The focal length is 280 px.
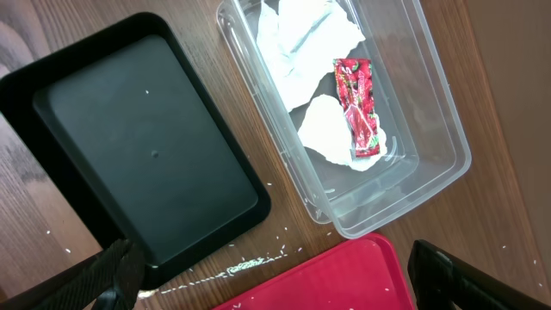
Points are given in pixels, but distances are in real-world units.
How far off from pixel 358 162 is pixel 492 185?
0.27 metres

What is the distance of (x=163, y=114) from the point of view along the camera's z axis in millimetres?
343

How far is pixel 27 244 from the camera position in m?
0.32

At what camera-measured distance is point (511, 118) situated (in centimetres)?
46.6

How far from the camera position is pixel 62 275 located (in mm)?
67

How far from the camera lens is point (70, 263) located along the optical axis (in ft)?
1.09

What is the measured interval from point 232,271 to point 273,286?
62 millimetres

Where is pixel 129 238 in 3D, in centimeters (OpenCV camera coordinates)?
(-18.1, 10.3, 34.3)

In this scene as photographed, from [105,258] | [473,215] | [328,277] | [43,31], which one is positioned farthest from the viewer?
[473,215]

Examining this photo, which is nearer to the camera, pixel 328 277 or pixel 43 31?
pixel 43 31

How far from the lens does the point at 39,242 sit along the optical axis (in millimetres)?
324

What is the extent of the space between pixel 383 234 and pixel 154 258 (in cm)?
32.7

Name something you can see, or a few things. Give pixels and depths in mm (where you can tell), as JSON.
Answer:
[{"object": "red-and-white wrapper", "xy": [359, 107], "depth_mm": 375}, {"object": "clear tub", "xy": [448, 139]}]

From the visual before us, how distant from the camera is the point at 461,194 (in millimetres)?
454

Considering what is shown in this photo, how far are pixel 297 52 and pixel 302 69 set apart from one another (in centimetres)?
2.3

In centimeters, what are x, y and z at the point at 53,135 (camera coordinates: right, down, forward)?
(-25.5, -2.3, 31.8)

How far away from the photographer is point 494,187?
46.8cm

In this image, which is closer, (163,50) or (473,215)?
(163,50)
